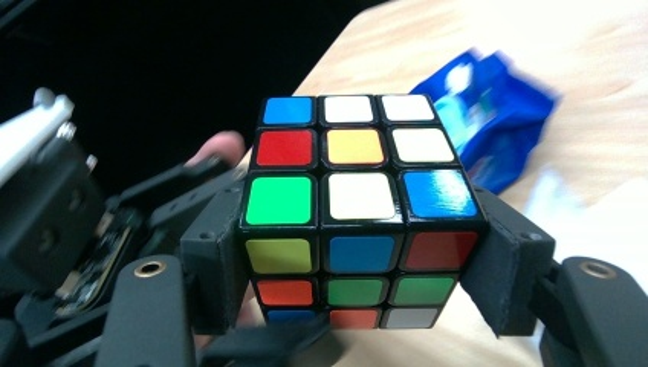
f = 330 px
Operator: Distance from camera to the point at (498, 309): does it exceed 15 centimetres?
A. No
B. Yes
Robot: A
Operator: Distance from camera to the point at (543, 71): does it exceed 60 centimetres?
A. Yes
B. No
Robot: B
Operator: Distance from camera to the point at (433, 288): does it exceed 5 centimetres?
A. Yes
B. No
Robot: A
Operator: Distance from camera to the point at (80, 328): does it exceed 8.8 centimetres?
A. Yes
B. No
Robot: A
